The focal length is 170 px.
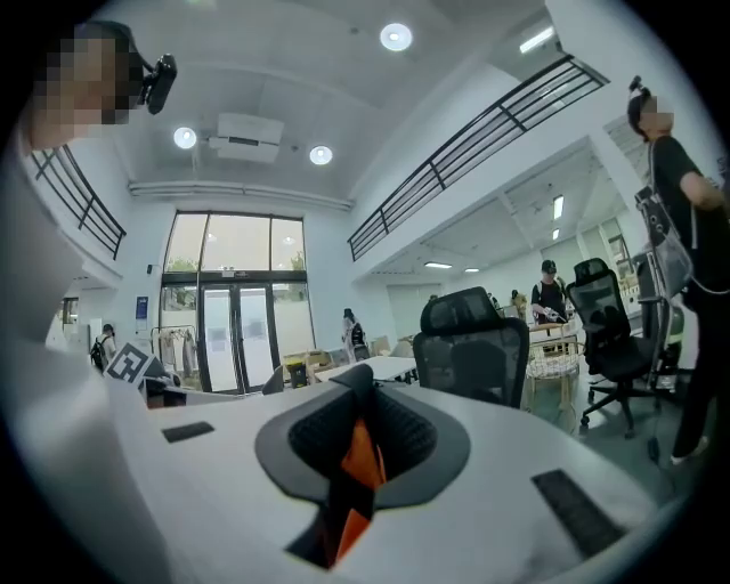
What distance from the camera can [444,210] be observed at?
2350 mm

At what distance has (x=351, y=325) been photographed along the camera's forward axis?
319.9cm

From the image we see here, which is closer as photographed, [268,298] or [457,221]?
[457,221]

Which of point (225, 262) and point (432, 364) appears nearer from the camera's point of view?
point (432, 364)

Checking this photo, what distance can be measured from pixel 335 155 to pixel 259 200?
92.37 inches

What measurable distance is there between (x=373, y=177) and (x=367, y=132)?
113.7cm

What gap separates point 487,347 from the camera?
0.565 meters

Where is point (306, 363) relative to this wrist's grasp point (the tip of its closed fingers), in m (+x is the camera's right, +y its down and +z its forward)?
(-1.239, 1.531, 3.201)

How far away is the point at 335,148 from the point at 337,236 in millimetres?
2404

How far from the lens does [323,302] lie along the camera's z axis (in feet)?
13.632

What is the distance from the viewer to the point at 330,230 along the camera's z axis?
4848 millimetres

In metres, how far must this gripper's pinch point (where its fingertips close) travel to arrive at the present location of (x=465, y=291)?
0.708

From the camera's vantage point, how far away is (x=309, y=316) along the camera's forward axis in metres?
4.128

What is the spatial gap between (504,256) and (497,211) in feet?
9.759

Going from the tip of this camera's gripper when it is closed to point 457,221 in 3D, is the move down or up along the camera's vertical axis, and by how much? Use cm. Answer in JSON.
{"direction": "up", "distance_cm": 129.0}

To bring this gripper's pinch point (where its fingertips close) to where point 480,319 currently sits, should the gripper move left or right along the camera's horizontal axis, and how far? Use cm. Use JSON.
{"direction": "right", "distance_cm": 45.3}

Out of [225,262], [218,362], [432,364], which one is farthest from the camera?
[225,262]

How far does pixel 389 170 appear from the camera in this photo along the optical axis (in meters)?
3.549

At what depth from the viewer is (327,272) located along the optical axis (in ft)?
14.600

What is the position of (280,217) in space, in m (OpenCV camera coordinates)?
(-2.456, -2.005, 4.416)

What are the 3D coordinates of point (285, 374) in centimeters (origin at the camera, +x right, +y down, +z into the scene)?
(-180.3, 196.4, 341.6)

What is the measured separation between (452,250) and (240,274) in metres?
5.286

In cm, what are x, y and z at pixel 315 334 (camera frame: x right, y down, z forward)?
(-118.7, 111.2, 386.2)

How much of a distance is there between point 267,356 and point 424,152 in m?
5.341

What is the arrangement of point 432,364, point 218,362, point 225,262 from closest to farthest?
point 432,364
point 218,362
point 225,262

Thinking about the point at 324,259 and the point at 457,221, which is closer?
the point at 457,221

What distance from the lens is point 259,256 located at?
3.853 meters
